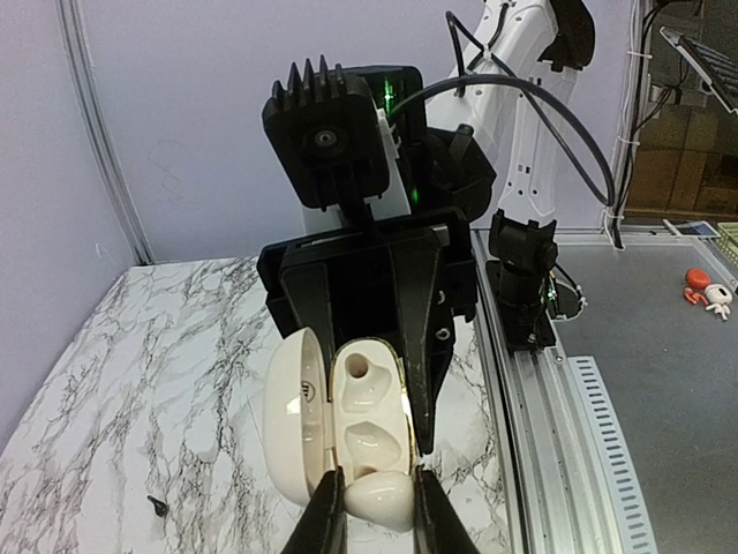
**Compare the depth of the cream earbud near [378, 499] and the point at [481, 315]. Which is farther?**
The point at [481, 315].

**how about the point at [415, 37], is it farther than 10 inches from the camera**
Yes.

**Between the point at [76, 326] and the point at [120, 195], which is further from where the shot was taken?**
The point at [120, 195].

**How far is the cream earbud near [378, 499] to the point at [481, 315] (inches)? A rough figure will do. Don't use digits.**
Nineteen inches.

